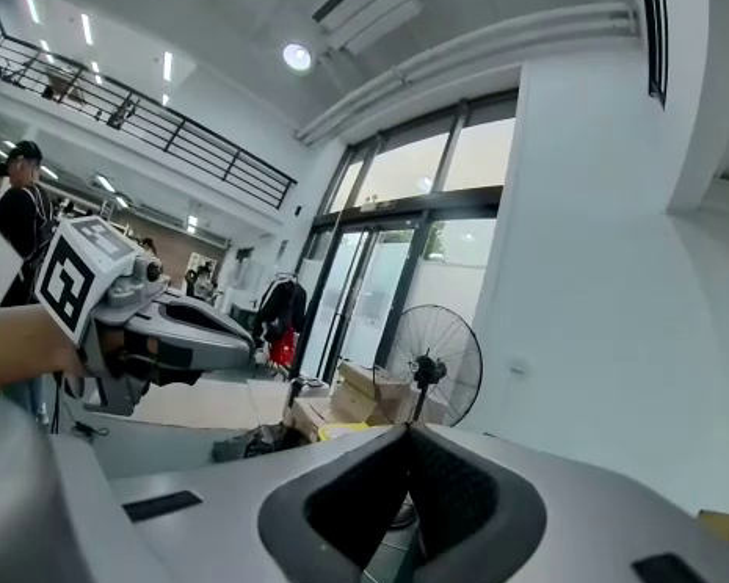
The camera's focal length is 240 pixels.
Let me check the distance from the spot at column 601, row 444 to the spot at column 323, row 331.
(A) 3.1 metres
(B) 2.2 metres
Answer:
A
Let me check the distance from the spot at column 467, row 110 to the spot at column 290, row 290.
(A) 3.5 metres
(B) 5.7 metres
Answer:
A
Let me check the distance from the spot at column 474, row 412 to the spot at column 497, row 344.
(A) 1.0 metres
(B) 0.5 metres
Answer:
B
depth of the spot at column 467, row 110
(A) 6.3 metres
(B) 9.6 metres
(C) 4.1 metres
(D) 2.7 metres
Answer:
D
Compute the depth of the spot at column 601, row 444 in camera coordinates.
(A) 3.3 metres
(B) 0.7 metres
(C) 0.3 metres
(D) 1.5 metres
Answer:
B
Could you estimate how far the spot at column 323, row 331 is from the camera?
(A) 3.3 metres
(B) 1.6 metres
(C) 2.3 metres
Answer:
A
